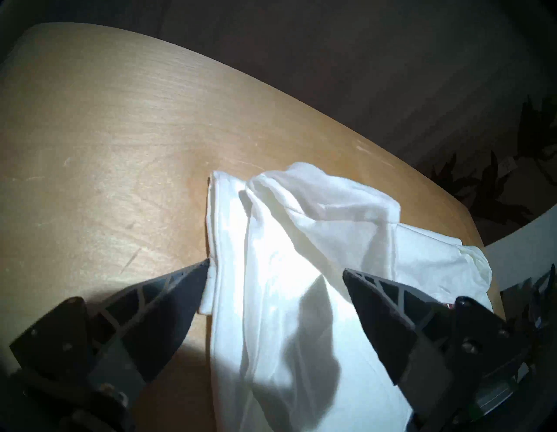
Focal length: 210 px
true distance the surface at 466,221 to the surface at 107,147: 0.83m.
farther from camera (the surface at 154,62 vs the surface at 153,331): The surface at 154,62.
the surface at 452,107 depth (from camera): 0.87m.
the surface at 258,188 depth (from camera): 0.13m.
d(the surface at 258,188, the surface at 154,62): 0.17m.
